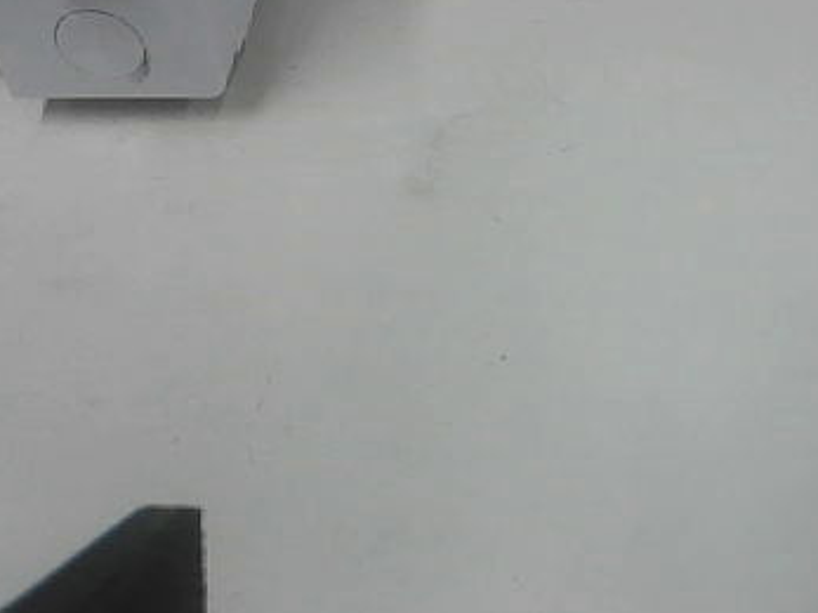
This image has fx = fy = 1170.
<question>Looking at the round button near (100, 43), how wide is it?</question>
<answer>A grasp on the round button near (100, 43) requires a jaw opening of about 3.5 cm.</answer>
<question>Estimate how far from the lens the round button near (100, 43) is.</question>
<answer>The camera sees the round button near (100, 43) at a depth of 48.9 cm.</answer>
